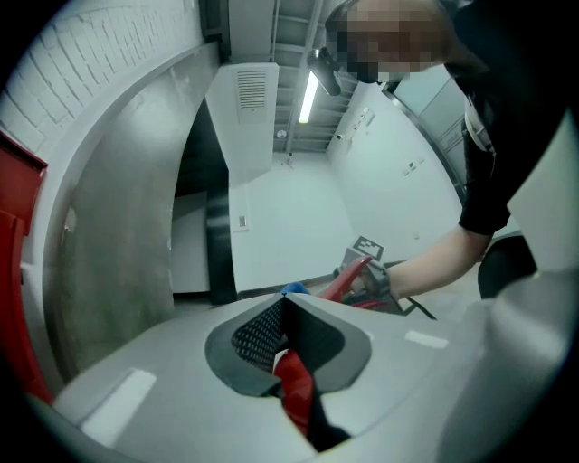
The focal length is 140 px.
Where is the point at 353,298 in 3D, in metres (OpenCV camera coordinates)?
(0.095, 0.099, 0.169)

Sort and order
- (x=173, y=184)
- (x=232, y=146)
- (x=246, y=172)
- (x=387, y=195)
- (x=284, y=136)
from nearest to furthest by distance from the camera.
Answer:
1. (x=173, y=184)
2. (x=387, y=195)
3. (x=232, y=146)
4. (x=284, y=136)
5. (x=246, y=172)

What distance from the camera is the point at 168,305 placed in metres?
0.35

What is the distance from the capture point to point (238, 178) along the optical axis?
9.366 ft

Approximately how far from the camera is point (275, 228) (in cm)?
265.4

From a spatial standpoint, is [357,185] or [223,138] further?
[357,185]

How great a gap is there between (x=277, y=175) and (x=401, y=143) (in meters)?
2.44

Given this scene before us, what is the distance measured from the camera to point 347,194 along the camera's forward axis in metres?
2.93

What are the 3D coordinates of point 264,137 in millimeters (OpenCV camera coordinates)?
(-371, -1633, 2142)

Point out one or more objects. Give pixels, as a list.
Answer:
- red lever (346, 278)
- extinguisher (295, 387)

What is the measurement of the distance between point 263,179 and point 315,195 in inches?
47.77

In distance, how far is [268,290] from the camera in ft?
7.57

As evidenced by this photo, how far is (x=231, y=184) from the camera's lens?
278.2 cm

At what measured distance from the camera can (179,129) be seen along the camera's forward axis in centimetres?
50.0

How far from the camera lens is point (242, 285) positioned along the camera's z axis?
2.27 meters

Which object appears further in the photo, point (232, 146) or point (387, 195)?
point (232, 146)

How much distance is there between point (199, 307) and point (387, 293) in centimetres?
263.5

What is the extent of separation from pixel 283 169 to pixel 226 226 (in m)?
1.85
